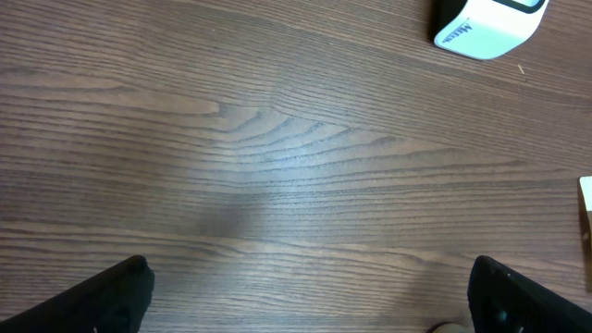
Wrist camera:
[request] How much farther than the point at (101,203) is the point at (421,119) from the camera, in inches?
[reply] ~3.2 inches
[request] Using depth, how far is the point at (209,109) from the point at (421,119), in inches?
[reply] ~8.9 inches
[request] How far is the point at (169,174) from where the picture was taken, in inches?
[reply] ~10.5 inches
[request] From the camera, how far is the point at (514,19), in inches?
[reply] ~11.5 inches
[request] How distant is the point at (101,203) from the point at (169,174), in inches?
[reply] ~2.3 inches
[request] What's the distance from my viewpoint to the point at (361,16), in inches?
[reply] ~12.5 inches
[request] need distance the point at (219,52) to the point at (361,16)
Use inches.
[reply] ~6.1 inches
